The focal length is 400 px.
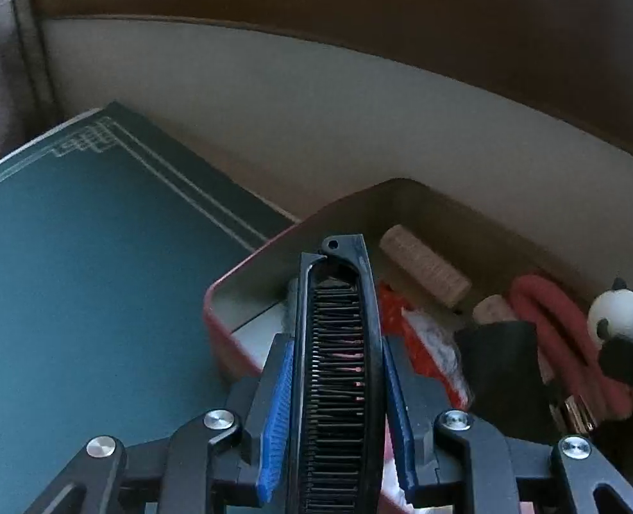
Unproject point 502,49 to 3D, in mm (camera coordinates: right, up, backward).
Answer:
(102, 115, -180)

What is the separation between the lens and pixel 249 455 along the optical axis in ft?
0.230

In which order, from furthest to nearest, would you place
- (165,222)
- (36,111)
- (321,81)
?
(36,111)
(165,222)
(321,81)

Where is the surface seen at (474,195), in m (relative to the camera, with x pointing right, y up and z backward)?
(0.110, 0.042, -0.257)

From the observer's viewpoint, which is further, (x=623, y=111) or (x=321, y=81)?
(x=321, y=81)

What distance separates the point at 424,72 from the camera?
223 millimetres

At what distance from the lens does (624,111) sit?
0.154 meters

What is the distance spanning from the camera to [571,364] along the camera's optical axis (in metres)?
0.195

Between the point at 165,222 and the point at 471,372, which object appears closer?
the point at 471,372

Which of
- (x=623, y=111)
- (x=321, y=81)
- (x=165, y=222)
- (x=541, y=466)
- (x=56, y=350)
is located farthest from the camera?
(x=165, y=222)

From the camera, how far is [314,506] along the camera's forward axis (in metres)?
0.088

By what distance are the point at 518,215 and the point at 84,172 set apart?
1.283 feet

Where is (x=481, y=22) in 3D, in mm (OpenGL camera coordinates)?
(90, 130, -176)

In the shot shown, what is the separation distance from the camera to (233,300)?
0.696ft

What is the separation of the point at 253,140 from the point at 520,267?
0.840ft

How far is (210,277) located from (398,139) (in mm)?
165

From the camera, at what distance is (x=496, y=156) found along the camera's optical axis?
0.751ft

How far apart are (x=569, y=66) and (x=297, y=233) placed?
185 millimetres

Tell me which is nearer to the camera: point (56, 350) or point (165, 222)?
point (56, 350)

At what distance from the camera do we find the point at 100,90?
481mm

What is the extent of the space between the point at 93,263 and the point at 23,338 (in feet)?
0.271

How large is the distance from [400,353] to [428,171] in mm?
195

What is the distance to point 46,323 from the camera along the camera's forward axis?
232 mm
